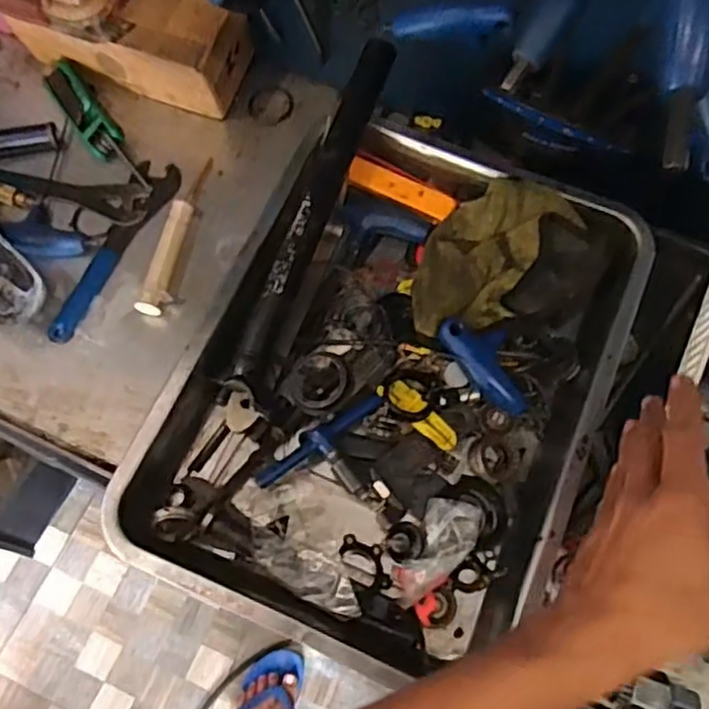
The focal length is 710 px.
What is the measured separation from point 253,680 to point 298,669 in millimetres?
84

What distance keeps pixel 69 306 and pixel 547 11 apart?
0.453 meters

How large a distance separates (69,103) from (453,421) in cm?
47.0

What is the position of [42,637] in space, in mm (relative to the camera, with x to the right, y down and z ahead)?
(-581, 527, 1315)

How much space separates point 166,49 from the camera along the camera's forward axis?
610mm

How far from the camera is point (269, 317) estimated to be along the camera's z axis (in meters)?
0.529

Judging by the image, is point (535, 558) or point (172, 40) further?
point (172, 40)

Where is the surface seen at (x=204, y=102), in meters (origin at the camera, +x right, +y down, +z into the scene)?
(-0.137, -0.231, 0.646)

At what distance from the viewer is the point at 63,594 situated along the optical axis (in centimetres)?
133.6

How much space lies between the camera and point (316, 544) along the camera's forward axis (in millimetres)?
492

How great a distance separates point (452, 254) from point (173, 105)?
12.84 inches

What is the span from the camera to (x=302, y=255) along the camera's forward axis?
0.537 m

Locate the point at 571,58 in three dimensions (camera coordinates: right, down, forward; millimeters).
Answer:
(144, -197, 469)

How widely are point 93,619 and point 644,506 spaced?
4.005 feet

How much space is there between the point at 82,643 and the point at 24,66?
1039 mm

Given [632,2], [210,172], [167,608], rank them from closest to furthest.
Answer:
[632,2] → [210,172] → [167,608]

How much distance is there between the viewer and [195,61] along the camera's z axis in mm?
609

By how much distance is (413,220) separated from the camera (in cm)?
58.9

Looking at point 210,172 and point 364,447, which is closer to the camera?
point 364,447

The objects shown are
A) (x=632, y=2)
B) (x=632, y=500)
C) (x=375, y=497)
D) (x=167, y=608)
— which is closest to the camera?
(x=632, y=500)

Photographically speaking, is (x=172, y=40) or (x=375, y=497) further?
(x=172, y=40)

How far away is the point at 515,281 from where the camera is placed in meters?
0.542

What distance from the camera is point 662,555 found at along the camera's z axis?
35.6 cm
